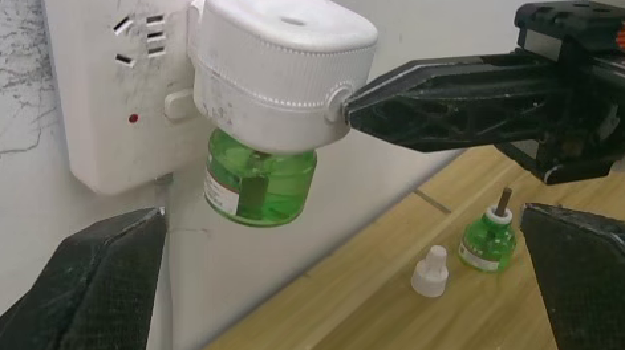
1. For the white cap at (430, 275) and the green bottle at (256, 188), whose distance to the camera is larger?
The white cap is further away.
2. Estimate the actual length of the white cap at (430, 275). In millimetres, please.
Best guess, 40 mm.
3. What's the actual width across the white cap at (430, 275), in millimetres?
25 mm or so.
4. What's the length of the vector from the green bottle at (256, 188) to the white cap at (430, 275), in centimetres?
Close to 27.3 cm.
